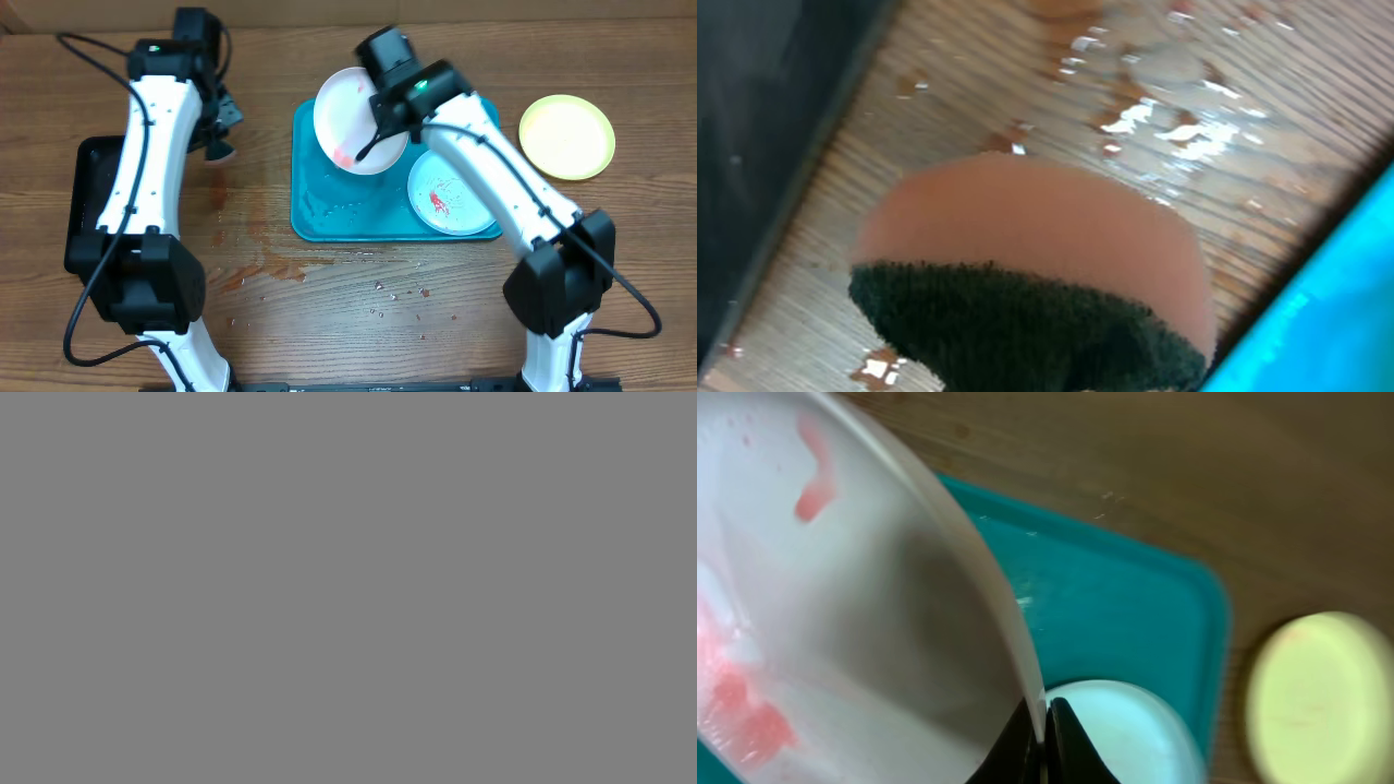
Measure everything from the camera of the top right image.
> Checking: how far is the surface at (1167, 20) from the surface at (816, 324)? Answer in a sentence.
Measured in 3D, the distance from the surface at (1167, 20) to the surface at (816, 324) is 238 mm.
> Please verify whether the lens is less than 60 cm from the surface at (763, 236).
yes
